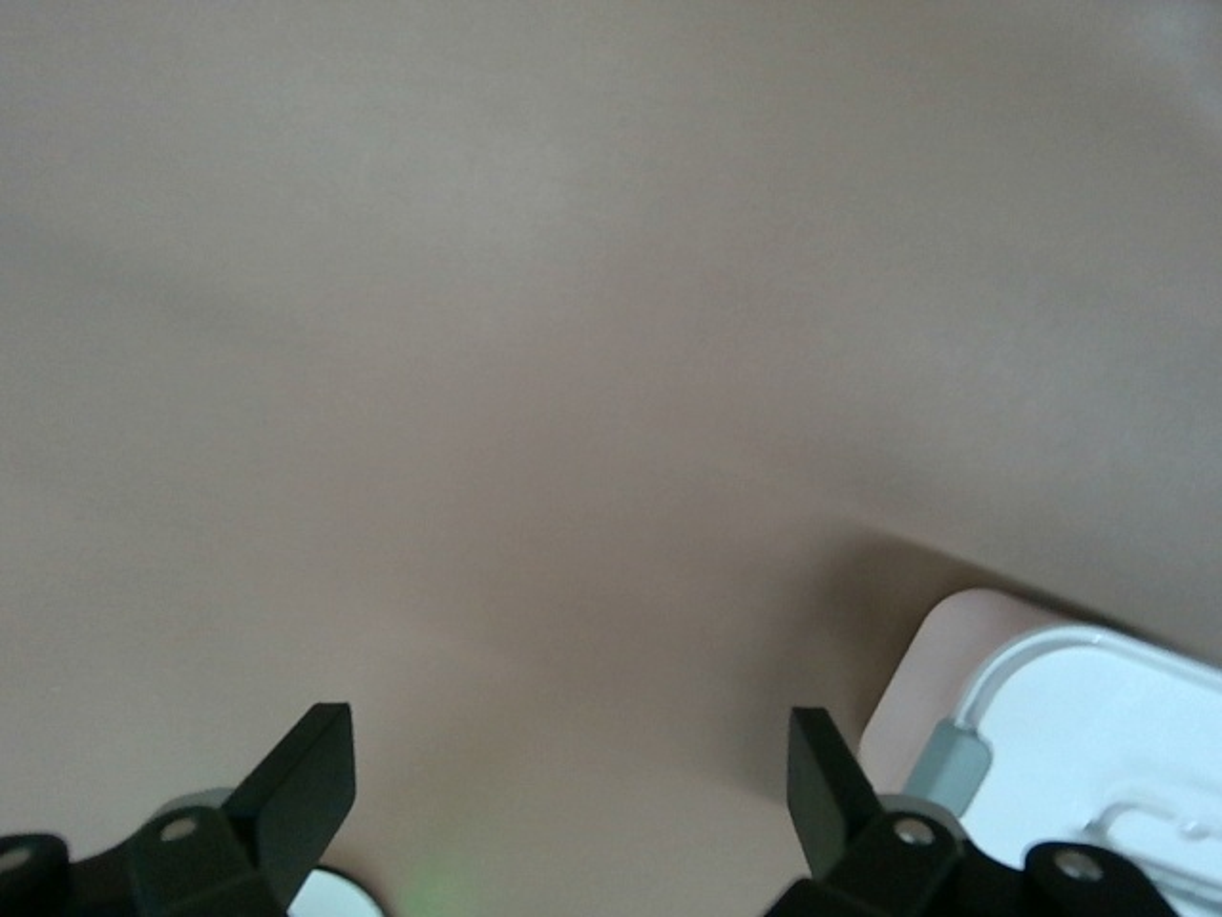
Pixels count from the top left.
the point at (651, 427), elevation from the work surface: 0.000 m
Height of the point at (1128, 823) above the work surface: 0.149 m
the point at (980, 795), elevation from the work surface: 0.153 m
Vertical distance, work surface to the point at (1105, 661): 0.151 m
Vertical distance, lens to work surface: 0.560 m
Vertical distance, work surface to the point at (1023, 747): 0.152 m
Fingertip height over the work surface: 0.415 m
